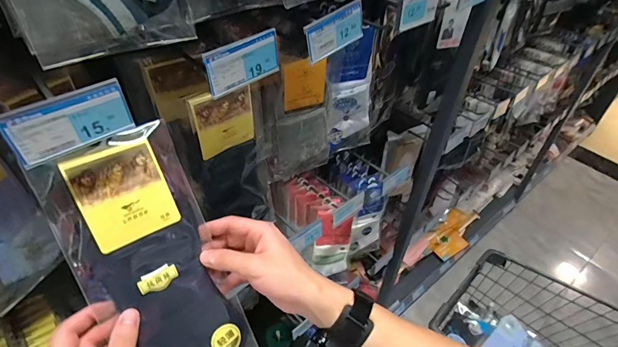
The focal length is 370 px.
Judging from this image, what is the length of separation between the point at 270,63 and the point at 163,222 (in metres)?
0.19

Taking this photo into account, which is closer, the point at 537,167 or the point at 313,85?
the point at 313,85

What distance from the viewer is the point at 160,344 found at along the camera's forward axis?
0.36m

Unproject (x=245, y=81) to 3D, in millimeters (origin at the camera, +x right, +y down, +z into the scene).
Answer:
(-62, -89, 360)

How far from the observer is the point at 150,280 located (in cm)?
35.8

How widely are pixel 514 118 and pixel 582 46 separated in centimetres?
35.3

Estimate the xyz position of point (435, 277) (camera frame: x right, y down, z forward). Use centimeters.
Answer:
(56.0, 45.9, 161.3)

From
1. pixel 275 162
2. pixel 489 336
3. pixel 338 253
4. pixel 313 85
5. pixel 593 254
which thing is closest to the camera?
pixel 313 85

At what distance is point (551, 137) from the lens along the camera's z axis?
1954 mm

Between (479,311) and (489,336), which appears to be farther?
(479,311)

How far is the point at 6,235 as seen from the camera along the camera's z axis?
444 millimetres

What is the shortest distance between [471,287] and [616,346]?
1.156 feet

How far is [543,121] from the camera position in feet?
4.66

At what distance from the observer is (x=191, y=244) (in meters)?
0.38

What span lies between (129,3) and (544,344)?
1232 millimetres

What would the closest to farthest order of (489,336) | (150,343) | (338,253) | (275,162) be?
(150,343)
(275,162)
(338,253)
(489,336)

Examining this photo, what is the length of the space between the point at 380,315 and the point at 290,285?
0.10 metres

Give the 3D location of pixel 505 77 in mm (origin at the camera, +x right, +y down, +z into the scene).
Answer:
(627, -307, 1168)

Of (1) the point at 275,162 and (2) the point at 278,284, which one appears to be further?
(1) the point at 275,162

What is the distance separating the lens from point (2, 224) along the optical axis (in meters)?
0.44

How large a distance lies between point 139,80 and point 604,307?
107.2cm

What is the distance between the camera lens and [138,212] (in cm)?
35.4

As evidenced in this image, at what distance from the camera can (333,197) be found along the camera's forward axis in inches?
30.11
